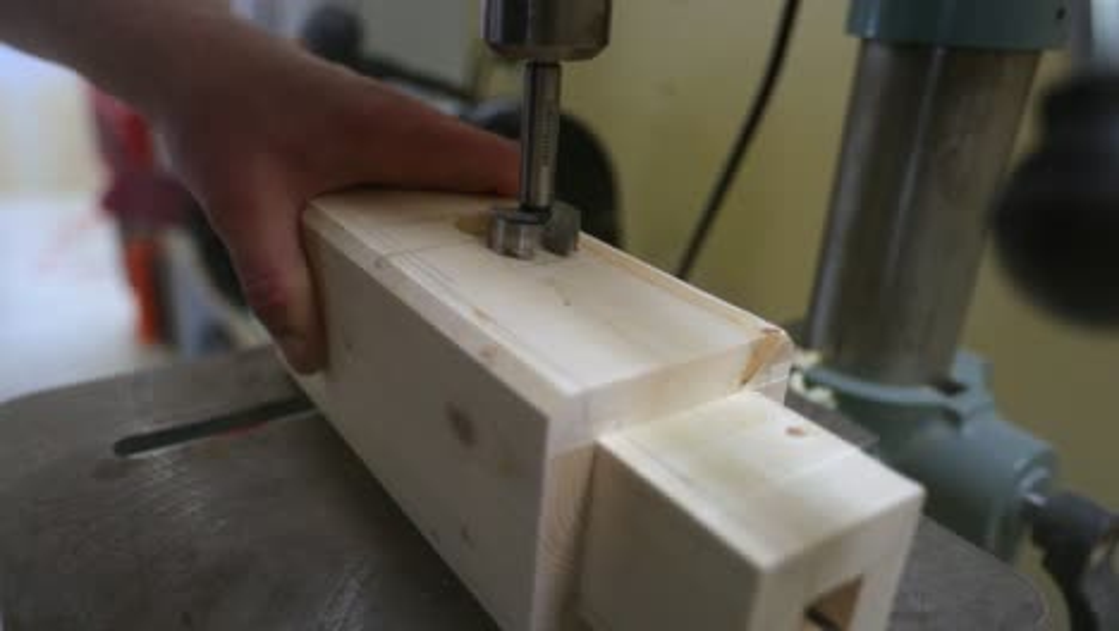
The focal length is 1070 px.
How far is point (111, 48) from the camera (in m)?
0.453
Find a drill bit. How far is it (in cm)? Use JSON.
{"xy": [539, 135], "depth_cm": 39.6}
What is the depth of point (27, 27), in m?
0.460
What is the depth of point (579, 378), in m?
0.329
